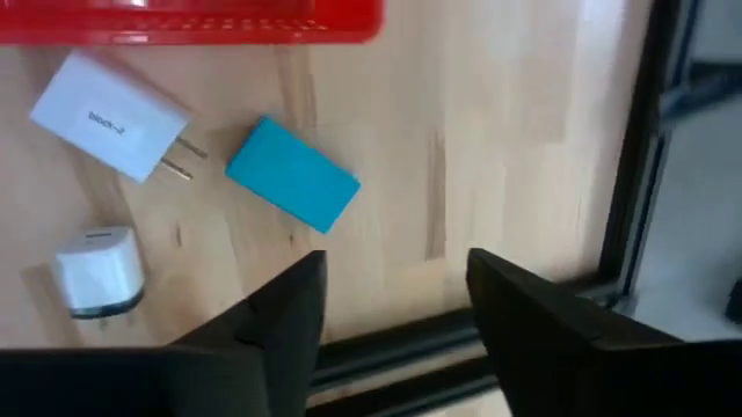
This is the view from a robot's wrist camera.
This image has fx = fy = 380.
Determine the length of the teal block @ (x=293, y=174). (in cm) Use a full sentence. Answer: At full length, the teal block @ (x=293, y=174) measures close to 6.3 cm.
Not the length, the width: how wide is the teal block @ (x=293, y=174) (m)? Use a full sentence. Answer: To grasp the teal block @ (x=293, y=174), the gripper must open about 0.035 m.
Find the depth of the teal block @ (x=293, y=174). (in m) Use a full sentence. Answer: The distance from the camera to the teal block @ (x=293, y=174) is 0.196 m.
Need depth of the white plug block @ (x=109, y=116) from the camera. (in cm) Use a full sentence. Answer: Measured from the camera, the white plug block @ (x=109, y=116) is 15.5 cm away.
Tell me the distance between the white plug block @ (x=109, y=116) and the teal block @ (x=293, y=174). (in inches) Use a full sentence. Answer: The direct distance between the white plug block @ (x=109, y=116) and the teal block @ (x=293, y=174) works out to 3.3 in.
